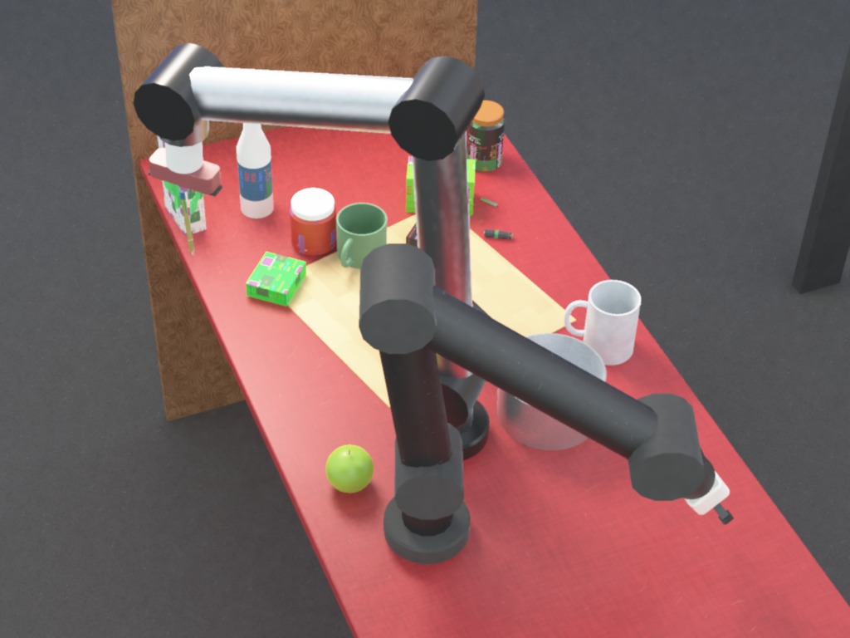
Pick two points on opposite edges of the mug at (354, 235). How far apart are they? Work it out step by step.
Actual span ~ 8.5 cm
Endpoints: (337, 235), (386, 235)
Span in pixels = 386 - 337 = 49 px
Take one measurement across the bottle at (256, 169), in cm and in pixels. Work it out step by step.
Actual span ~ 5.7 cm
Endpoints: (238, 171), (271, 169)
Span in pixels = sqrt((271 - 238)**2 + (171 - 169)**2) = 33 px
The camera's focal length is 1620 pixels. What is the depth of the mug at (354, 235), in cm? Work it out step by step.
Distance = focal length * actual span / span in pixels = 1620 * 8.5 / 49 = 281.0 cm
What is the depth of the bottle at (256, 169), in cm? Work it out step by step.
Distance = focal length * actual span / span in pixels = 1620 * 5.7 / 33 = 279.8 cm
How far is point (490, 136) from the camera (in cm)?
298.8
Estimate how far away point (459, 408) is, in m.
2.442
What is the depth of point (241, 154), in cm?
284.9
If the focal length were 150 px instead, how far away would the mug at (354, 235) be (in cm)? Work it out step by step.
Distance = focal length * actual span / span in pixels = 150 * 8.5 / 49 = 26.0 cm
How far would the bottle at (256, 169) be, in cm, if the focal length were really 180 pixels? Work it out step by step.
Distance = focal length * actual span / span in pixels = 180 * 5.7 / 33 = 31.1 cm
